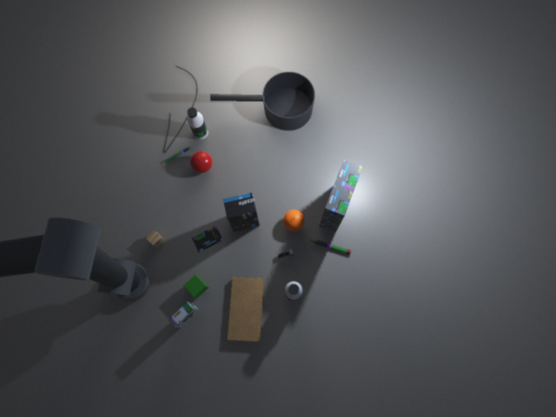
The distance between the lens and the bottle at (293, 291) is 1.2 m.
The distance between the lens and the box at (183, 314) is 1.2 m.
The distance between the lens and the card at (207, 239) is 1.4 m.
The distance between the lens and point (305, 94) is 1.5 m.
